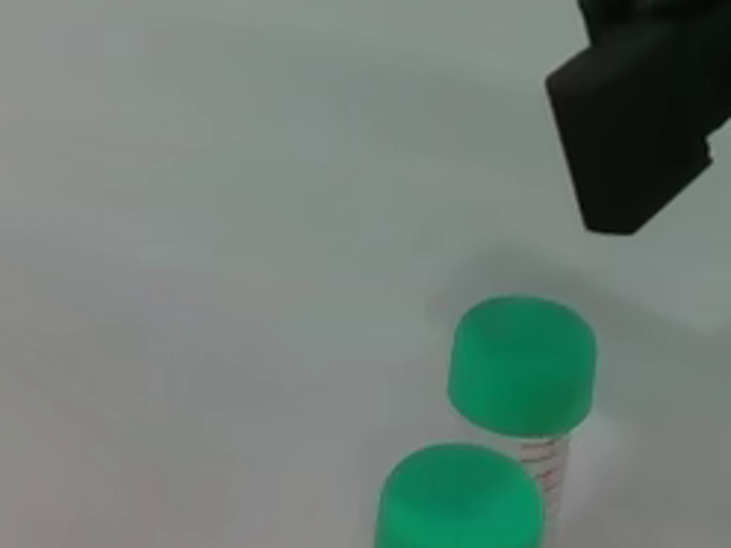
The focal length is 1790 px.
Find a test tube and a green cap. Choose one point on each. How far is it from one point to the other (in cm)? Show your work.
Test tube: pixel (523, 375), depth ≈ 24.8 cm
Green cap: pixel (464, 514), depth ≈ 21.9 cm
Gap in the image plane ≈ 1.4 cm
Depth gap = 24.8 − 21.9 = 2.9 cm
Total distance = √(gap in the image plane² + depth gap²) = √(1.4² + 2.9²) = 3.2 cm
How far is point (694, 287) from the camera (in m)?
0.48
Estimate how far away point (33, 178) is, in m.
0.49
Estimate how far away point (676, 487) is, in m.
0.41
